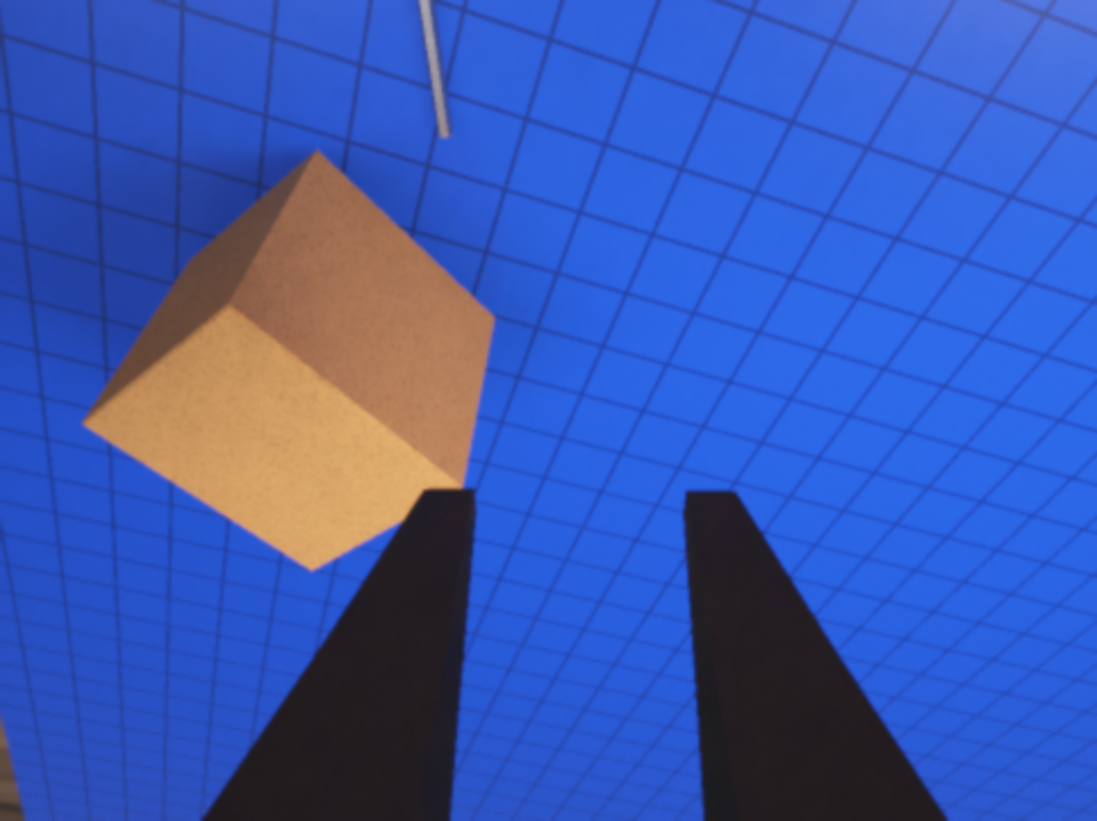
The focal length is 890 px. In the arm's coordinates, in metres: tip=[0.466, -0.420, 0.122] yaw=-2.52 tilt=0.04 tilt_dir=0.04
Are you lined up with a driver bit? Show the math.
Driver bit: pixel (431, 39)
Spot straight below the gripper: (604, 61)
Offset right in the picture ≈ -0.048 m
Offset up in the picture ≈ 0.007 m
Picture right, in the arm's axes = (cos(yaw), sin(yaw)) = (cos(-2.52), sin(-2.52)) = (-0.813, -0.582)
Picture up, in the arm's axes = (-sin(yaw), cos(yaw)) = (0.582, -0.813)
Move = offset right × picture right + offset up × picture up = -0.048 × (-0.813, -0.582) + 0.007 × (0.582, -0.813) = (0.043, 0.022) m
Target = tip + move = (0.466, -0.420) + (0.043, 0.022) = (0.509, -0.398) m
Length of the move = √(0.043² + 0.022²) = 0.048 m
Lined up (within 0.02 m)? 0.048 ≥ 0.02, so no
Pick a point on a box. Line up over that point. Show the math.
Box: pixel (306, 371)
Spot straight below the gripper: (604, 61)
Offset right in the picture ≈ -0.073 m
Offset up in the picture ≈ -0.049 m
Picture right, in the arm's axes = (cos(yaw), sin(yaw)) = (cos(-2.52), sin(-2.52)) = (-0.813, -0.582)
Picture up, in the arm's axes = (-sin(yaw), cos(yaw)) = (0.582, -0.813)
Move = offset right × picture right + offset up × picture up = -0.073 × (-0.813, -0.582) + (-0.049) × (0.582, -0.813) = (0.031, 0.082) m
Target = tip + move = (0.466, -0.420) + (0.031, 0.082) = (0.497, -0.338) m
Length of the move = √(0.031² + 0.082²) = 0.088 m
Lined up already (within 0.02 m)? 0.088 ≥ 0.02, so no
